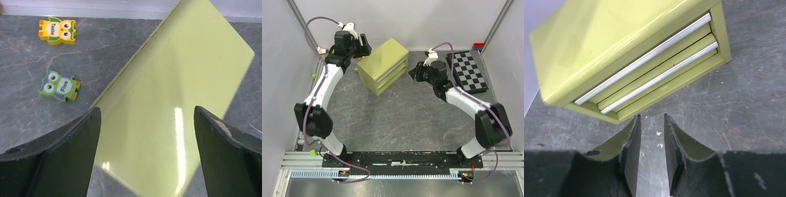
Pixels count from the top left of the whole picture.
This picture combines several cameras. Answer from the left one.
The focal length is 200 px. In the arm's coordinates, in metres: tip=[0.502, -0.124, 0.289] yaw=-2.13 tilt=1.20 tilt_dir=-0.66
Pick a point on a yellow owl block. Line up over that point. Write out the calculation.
Yellow owl block: pixel (57, 31)
Where the gripper would land: (128, 123)
Offset right in the picture ~ -0.124 m
Offset up in the picture ~ 0.203 m
Picture right, in the arm's axes = (cos(yaw), sin(yaw)) = (cos(-2.13), sin(-2.13)) = (-0.531, -0.848)
Picture up, in the arm's axes = (-sin(yaw), cos(yaw)) = (0.848, -0.531)
Move = offset right * picture right + offset up * picture up = -0.124 * (-0.531, -0.848) + 0.203 * (0.848, -0.531) = (0.238, -0.003) m
Target = tip + move = (0.502, -0.124) + (0.238, -0.003) = (0.740, -0.127) m
Distance to move = sqrt(0.238**2 + (-0.003)**2) = 0.238 m
Lined up before moving (within 0.02 m)? 0.238 >= 0.02, so no
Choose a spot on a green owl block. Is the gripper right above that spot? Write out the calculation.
Green owl block: pixel (60, 85)
Where the gripper would land: (128, 123)
Offset right in the picture ~ -0.104 m
Offset up in the picture ~ 0.088 m
Picture right, in the arm's axes = (cos(yaw), sin(yaw)) = (cos(-2.13), sin(-2.13)) = (-0.531, -0.848)
Picture up, in the arm's axes = (-sin(yaw), cos(yaw)) = (0.848, -0.531)
Move = offset right * picture right + offset up * picture up = -0.104 * (-0.531, -0.848) + 0.088 * (0.848, -0.531) = (0.130, 0.041) m
Target = tip + move = (0.502, -0.124) + (0.130, 0.041) = (0.632, -0.083) m
Distance to move = sqrt(0.130**2 + 0.041**2) = 0.136 m
Lined up (within 0.02 m)? 0.136 >= 0.02, so no
